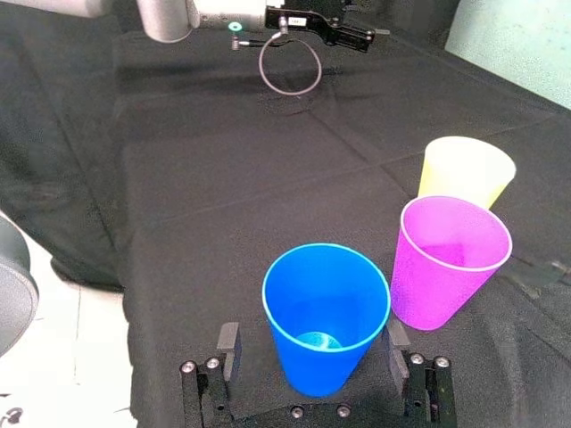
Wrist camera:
* **range to the blue cup:** 23.2 cm
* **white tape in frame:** No
* **depth at the spot at pixel x=50, y=119:** 82.6 cm
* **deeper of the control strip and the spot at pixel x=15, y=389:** No control strip in view
* **farther of the spot at pixel x=144, y=165 and the spot at pixel x=442, y=348:** The spot at pixel x=144, y=165
